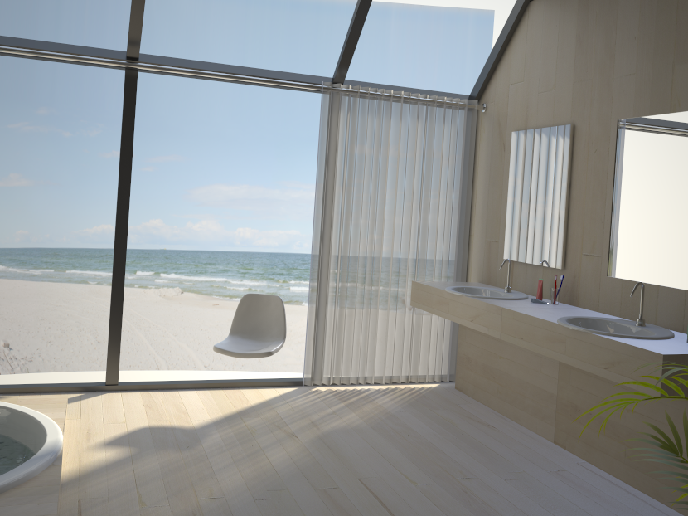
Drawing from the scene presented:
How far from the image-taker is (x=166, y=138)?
14637 millimetres

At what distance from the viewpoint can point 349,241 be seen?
16.6 ft

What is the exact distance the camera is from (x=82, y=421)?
13.6 ft

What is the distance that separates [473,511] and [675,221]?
5.54ft

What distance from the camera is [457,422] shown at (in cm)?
454

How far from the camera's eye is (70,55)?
4374mm

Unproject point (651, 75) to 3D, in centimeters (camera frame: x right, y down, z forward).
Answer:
(160, -95, 372)

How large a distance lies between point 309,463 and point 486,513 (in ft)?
3.01

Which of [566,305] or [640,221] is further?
[566,305]

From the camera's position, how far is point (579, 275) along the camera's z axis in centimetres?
426

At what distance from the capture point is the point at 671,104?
3.59 m

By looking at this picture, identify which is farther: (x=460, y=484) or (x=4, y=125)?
(x=4, y=125)

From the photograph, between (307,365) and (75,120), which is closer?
(307,365)

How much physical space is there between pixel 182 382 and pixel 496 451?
2114 millimetres

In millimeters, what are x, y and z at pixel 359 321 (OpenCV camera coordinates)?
(108, 440, 5168)

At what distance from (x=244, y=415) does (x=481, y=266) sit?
6.60ft

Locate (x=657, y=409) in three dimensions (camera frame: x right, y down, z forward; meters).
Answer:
(1.48, 0.71, 3.48)

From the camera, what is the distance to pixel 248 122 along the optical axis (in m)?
15.0

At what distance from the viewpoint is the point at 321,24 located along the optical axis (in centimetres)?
1499

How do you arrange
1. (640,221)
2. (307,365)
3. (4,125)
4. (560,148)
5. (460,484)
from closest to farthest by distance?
(460,484) < (640,221) < (560,148) < (307,365) < (4,125)

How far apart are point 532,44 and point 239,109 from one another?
35.5 feet

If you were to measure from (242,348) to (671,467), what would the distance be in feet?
7.90

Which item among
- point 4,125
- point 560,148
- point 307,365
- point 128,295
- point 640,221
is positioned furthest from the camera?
point 128,295
